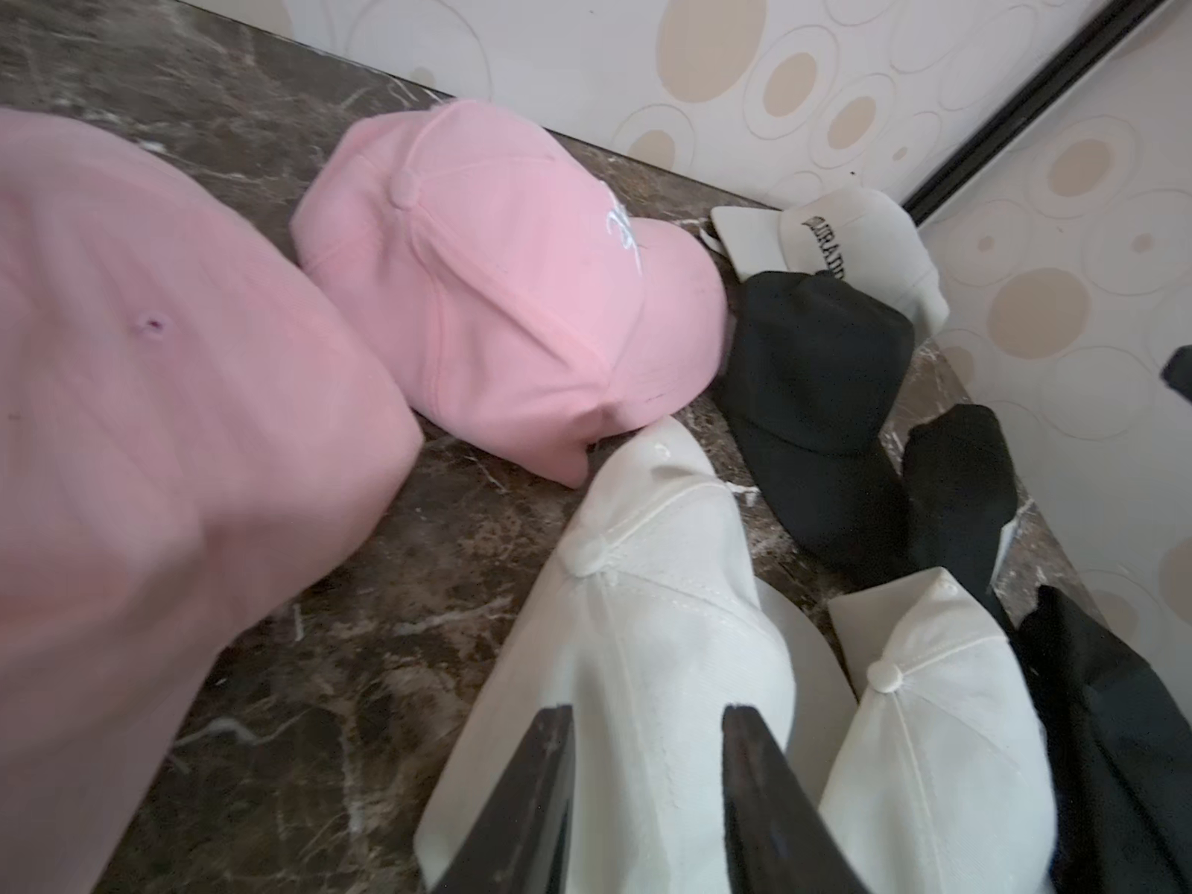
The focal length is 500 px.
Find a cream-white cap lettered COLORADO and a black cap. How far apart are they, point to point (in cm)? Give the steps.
Cream-white cap lettered COLORADO: pixel (852, 234), depth: about 45.2 cm
Black cap: pixel (822, 349), depth: about 33.3 cm
Offset across the image: about 13.7 cm
Depth offset = 45.2 - 33.3 = 11.9 cm
Total distance = sqrt(offset across the image^2 + depth offset^2) = sqrt(13.7^2 + 11.9^2) = 18.1 cm
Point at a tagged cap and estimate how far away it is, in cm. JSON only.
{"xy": [539, 311], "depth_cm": 21.7}
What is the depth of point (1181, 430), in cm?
54.4
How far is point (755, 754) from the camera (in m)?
0.08
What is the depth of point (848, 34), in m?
0.49
